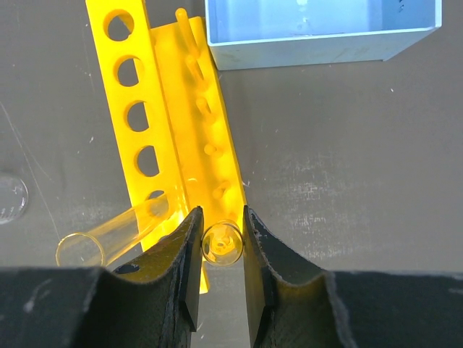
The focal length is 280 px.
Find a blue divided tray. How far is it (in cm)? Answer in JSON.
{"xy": [251, 32], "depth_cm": 27.5}
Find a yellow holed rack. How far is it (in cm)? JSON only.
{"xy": [177, 88], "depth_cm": 26.4}
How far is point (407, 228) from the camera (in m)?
0.278
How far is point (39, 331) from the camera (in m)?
0.030
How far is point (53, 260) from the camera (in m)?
0.296
